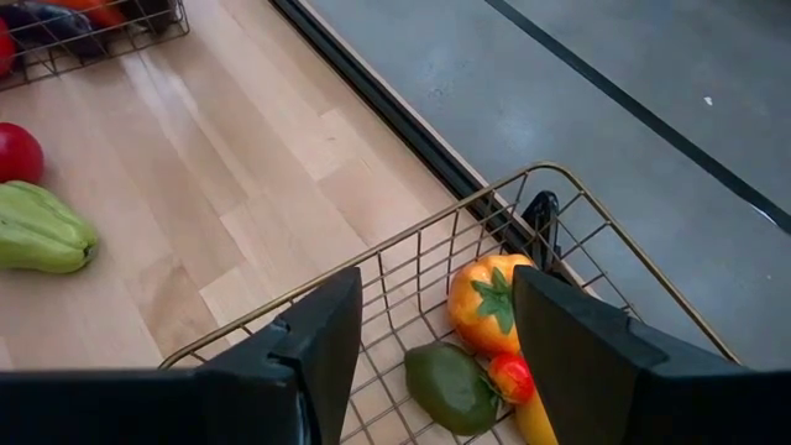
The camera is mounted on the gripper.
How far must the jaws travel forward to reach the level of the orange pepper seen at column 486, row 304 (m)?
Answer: 0.161
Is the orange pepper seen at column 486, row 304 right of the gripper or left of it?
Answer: right
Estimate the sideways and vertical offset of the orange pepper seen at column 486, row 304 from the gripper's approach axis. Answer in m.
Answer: right by 0.054, then down by 0.104
